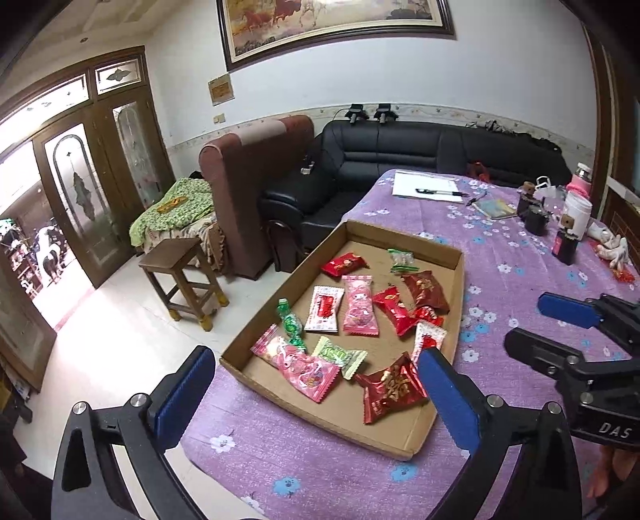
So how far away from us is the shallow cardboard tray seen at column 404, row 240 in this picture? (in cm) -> Around 37.0 centimeters.
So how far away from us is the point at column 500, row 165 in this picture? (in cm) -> Around 108.7 centimeters.
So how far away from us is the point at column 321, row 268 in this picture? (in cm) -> Around 36.5 centimeters.
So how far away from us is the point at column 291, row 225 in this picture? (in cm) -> Around 138.9 centimeters.
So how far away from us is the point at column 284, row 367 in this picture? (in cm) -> Around 23.5 centimeters.
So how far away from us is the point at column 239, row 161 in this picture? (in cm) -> Around 116.1 centimeters.
